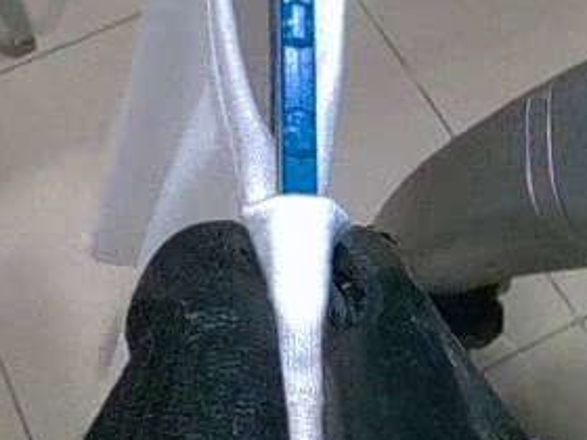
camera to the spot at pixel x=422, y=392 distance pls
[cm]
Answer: around 6.6 cm
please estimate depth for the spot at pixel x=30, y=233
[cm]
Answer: around 91.3 cm
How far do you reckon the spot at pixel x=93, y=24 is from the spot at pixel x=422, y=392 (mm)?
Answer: around 1023 mm
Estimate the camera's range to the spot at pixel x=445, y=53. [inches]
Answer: around 41.7 in
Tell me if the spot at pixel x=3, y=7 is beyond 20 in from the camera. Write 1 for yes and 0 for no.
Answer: 1
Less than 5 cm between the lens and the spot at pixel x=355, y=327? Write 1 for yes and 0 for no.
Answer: 0
